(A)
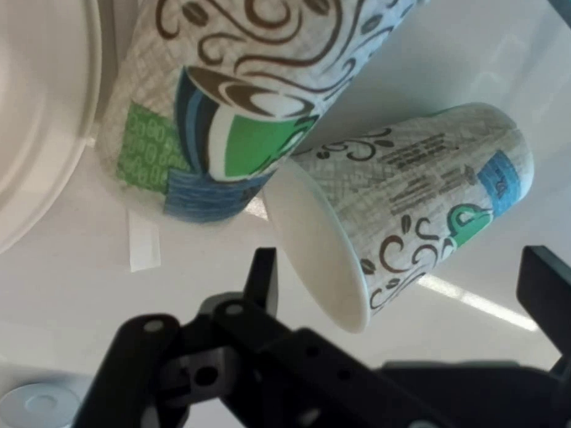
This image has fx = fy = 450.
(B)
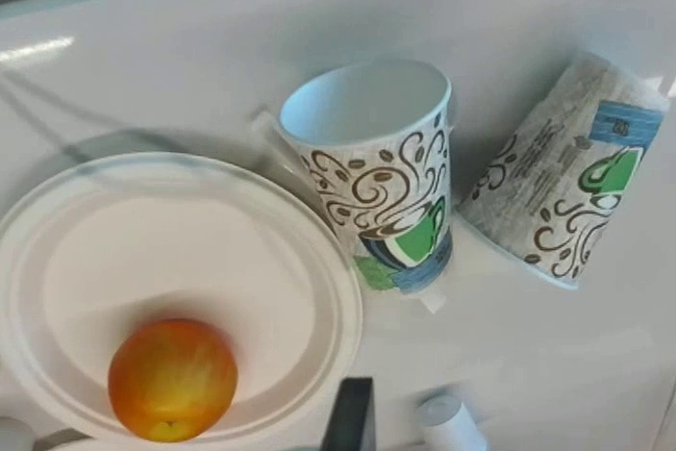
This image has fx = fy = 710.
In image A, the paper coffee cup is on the right.
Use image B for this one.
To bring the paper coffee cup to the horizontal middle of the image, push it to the left.
